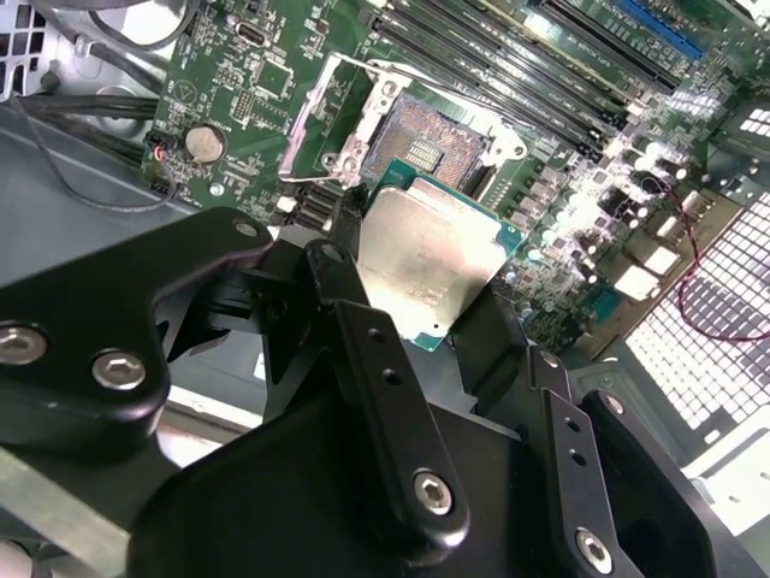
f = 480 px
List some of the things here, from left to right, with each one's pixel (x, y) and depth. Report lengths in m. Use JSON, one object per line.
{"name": "black cable", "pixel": [36, 135], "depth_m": 0.245}
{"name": "black cable", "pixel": [36, 100], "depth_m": 0.255}
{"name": "black cable", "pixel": [100, 51], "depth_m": 0.256}
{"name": "black cable", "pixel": [111, 112], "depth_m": 0.267}
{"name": "black cable", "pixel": [129, 43], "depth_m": 0.255}
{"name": "black cable", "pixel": [130, 153], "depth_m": 0.283}
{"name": "green motherboard", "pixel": [572, 123], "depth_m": 0.265}
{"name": "thin red wire", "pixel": [693, 270], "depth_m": 0.272}

